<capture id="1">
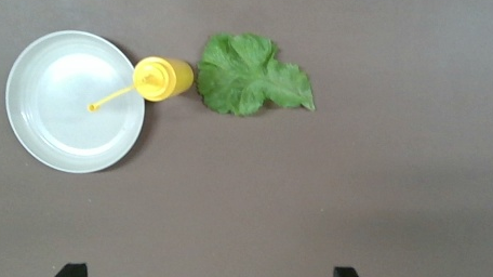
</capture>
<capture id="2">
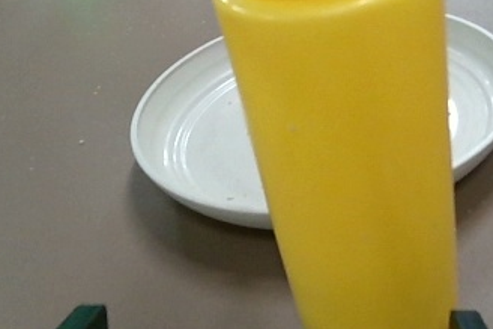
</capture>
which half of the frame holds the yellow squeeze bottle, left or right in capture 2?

right

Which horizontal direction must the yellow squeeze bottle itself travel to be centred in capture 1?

right

